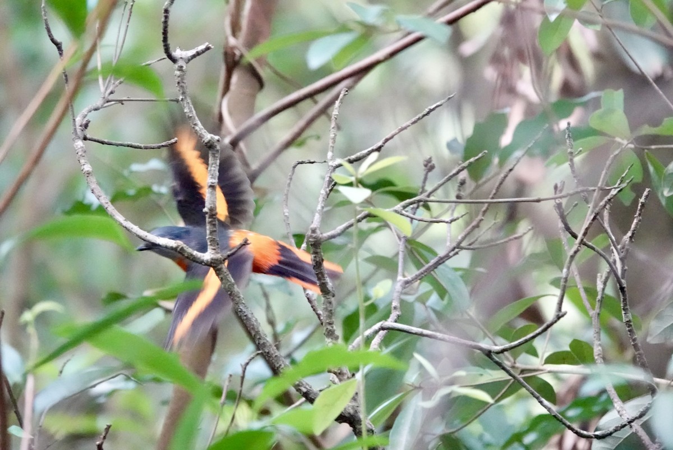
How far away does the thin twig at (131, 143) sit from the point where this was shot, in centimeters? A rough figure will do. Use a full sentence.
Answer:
In camera coordinates, the thin twig at (131, 143) has a depth of 68 centimetres.
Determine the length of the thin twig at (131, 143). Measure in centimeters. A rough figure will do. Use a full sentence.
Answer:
Taking its longest dimension, the thin twig at (131, 143) measures about 6 centimetres.
